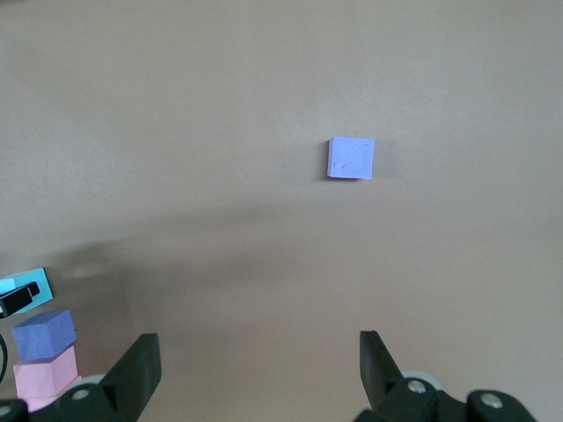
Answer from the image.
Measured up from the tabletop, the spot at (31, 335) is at 71 mm.
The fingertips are 412 mm off the tabletop.
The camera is 566 mm above the tabletop.
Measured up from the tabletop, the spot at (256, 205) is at 0 mm.
